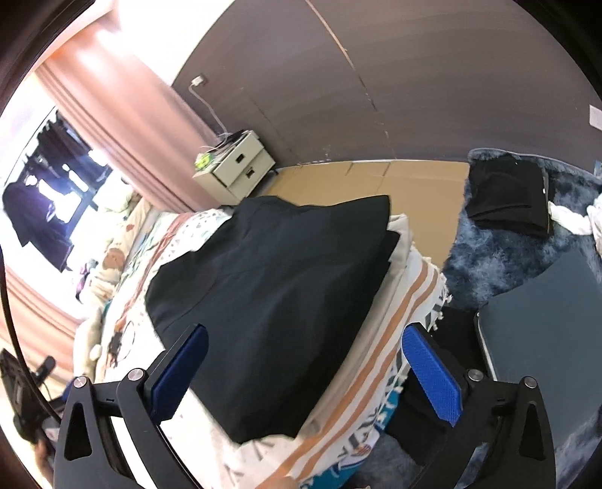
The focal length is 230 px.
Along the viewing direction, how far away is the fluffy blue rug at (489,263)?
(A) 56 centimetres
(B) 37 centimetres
(A)
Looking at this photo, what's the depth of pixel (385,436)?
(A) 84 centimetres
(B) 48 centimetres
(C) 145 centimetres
(B)
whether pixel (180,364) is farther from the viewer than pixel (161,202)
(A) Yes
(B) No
(B)
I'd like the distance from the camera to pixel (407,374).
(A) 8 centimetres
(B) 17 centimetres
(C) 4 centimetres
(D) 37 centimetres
(D)
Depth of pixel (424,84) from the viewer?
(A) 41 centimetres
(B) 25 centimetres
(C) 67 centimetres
(C)
